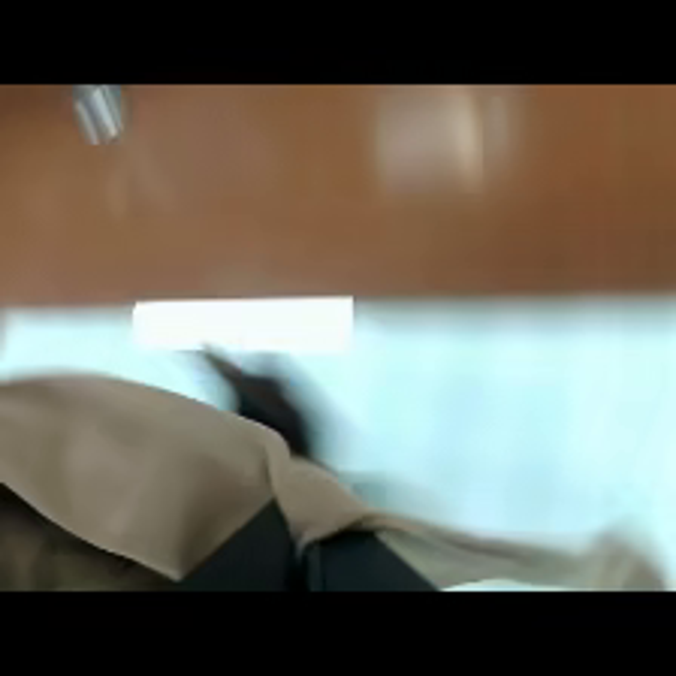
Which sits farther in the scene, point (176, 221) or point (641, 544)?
point (176, 221)

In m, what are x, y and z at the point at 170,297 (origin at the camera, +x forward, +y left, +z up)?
(0.870, 0.155, 0.100)

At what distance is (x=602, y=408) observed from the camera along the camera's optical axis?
619mm

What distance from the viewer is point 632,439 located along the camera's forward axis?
1.964 feet

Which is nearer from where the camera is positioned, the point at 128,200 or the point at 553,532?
the point at 553,532

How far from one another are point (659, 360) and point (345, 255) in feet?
1.104

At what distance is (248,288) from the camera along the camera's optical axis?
83.2 centimetres

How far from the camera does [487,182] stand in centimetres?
71.3

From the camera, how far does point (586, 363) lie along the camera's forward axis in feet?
2.108

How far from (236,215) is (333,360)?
21.1cm

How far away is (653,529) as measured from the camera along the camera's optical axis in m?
0.564

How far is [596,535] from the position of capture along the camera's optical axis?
22.69 inches

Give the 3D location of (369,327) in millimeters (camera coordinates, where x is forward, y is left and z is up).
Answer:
(761, -84, 54)

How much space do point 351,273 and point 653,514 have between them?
39.0cm

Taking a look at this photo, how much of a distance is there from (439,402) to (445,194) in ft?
0.733

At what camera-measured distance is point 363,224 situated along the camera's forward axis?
766mm

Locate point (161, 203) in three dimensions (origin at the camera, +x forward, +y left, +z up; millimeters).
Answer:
(837, 160, 209)

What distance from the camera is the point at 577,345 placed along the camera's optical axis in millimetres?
654

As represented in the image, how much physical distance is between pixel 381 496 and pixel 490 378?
0.156 meters

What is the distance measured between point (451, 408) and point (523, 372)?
76 millimetres

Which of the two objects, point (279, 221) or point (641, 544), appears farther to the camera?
point (279, 221)
